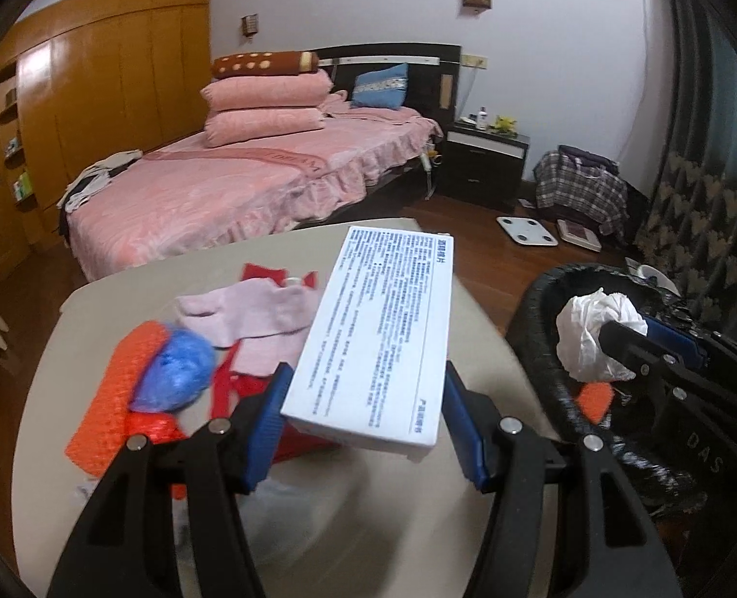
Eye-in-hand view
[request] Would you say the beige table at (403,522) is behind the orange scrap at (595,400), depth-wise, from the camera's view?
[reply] no
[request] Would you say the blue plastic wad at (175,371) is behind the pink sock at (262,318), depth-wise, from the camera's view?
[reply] no
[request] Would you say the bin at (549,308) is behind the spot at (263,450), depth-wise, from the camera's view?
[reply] yes
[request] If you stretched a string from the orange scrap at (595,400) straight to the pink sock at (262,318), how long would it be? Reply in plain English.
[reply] The Euclidean distance from the orange scrap at (595,400) to the pink sock at (262,318) measures 0.394 m.
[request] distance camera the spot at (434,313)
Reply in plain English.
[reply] The z-distance from the camera to the spot at (434,313) is 0.122 m.
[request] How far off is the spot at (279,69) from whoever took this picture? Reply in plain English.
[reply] The distance from the camera to the spot at (279,69) is 1.050 m.
